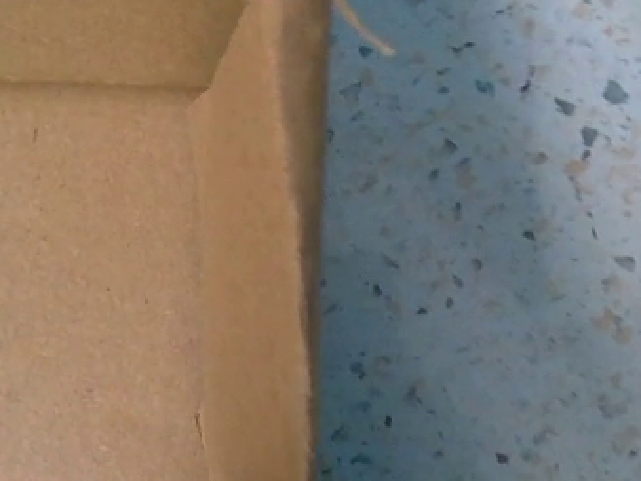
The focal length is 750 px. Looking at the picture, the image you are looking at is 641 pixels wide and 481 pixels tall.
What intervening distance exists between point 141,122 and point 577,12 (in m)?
0.078

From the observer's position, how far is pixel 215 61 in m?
0.120

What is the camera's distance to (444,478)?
0.412 ft

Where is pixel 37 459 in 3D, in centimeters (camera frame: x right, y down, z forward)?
(-4.9, 3.8, 12.4)

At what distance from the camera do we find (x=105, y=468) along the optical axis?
12.5 cm

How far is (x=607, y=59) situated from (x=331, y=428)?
0.080 m

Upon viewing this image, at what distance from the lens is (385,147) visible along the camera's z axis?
131 mm

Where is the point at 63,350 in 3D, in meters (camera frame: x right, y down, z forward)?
(-0.044, 0.019, 0.126)

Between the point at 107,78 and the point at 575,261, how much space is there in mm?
86

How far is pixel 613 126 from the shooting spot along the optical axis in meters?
0.132

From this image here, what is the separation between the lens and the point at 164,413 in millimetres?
126

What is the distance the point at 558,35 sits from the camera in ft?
0.438

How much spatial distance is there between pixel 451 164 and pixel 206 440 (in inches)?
2.48

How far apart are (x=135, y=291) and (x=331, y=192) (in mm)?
38

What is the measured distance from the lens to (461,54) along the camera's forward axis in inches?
5.23

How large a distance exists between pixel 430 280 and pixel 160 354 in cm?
4.8

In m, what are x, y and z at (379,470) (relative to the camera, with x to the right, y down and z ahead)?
(0.010, 0.040, 0.126)

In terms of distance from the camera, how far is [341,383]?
12.7cm
